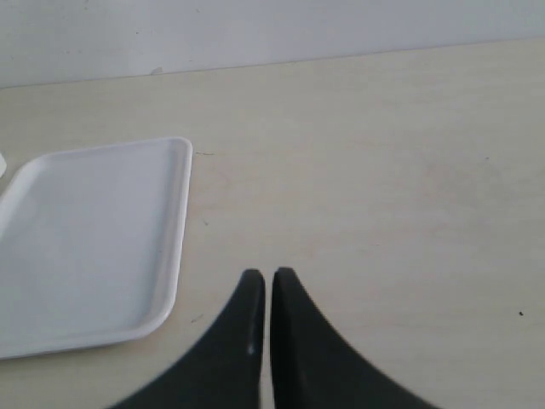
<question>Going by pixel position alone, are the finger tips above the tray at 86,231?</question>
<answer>No.</answer>
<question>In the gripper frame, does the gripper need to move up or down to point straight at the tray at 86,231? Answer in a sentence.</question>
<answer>To aim directly at the tray at 86,231, the end effector must shift, in its own frame, down.</answer>
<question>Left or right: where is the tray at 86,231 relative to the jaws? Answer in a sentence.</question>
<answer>Compared with the jaws, the tray at 86,231 is off to the left.</answer>
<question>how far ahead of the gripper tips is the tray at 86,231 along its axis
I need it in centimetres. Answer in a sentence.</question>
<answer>The gripper's remaining advance to be level with the tray at 86,231 is 25.6 centimetres.</answer>
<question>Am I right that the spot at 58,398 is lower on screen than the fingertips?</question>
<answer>Yes.</answer>
